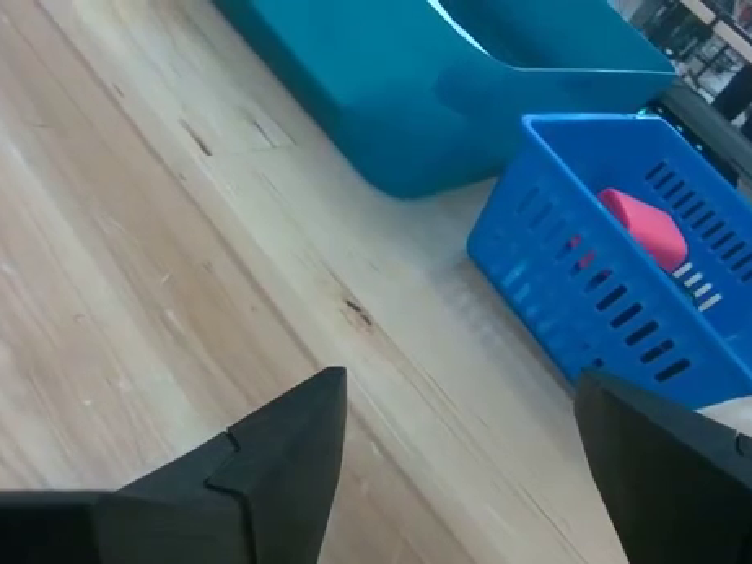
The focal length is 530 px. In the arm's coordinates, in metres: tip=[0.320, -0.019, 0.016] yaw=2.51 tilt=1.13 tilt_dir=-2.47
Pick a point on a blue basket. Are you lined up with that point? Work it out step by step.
Blue basket: pixel (699, 335)
Going straight down, the gripper lands at: (374, 457)
Error right in the picture ≈ 0.074 m
Error up in the picture ≈ 0.033 m
Picture right, in the arm's axes = (cos(yaw), sin(yaw)) = (cos(2.51), sin(2.51)) = (-0.807, 0.590)
Picture up, in the arm's axes = (-sin(yaw), cos(yaw)) = (-0.590, -0.807)
Move = error right * picture right + error up * picture up = 0.074 * (-0.807, 0.590) + 0.033 * (-0.590, -0.807) = (-0.079, 0.017) m
New position = tip + move = (0.320, -0.019) + (-0.079, 0.017) = (0.241, -0.002) m
Length of the move = sqrt((-0.079)^2 + 0.017^2) = 0.081 m
Lined up (within 0.02 m)? 0.081 >= 0.02, so no
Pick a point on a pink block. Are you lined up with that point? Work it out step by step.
Pink block: pixel (651, 226)
Going straight down, the gripper lands at: (374, 457)
Error right in the picture ≈ 0.116 m
Error up in the picture ≈ 0.122 m
Picture right, in the arm's axes = (cos(yaw), sin(yaw)) = (cos(2.51), sin(2.51)) = (-0.807, 0.590)
Picture up, in the arm's axes = (-sin(yaw), cos(yaw)) = (-0.590, -0.807)
Move = error right * picture right + error up * picture up = 0.116 * (-0.807, 0.590) + 0.122 * (-0.590, -0.807) = (-0.166, -0.030) m
New position = tip + move = (0.320, -0.019) + (-0.166, -0.030) = (0.154, -0.049) m
Length of the move = sqrt((-0.166)^2 + (-0.030)^2) = 0.169 m
Lined up (within 0.02 m)? 0.169 >= 0.02, so no
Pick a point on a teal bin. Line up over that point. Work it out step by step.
Teal bin: pixel (417, 99)
Going straight down, the gripper lands at: (374, 457)
Error right in the picture ≈ -0.010 m (measured parallel to the ground, though from here the point appears right of the landing spot)
Error up in the picture ≈ 0.109 m
Picture right, in the arm's axes = (cos(yaw), sin(yaw)) = (cos(2.51), sin(2.51)) = (-0.807, 0.590)
Picture up, in the arm's axes = (-sin(yaw), cos(yaw)) = (-0.590, -0.807)
Move = error right * picture right + error up * picture up = -0.010 * (-0.807, 0.590) + 0.109 * (-0.590, -0.807) = (-0.056, -0.094) m
New position = tip + move = (0.320, -0.019) + (-0.056, -0.094) = (0.264, -0.113) m
Length of the move = sqrt((-0.056)^2 + (-0.094)^2) = 0.109 m
Lined up before the move (within 0.02 m)? 0.109 >= 0.02, so no
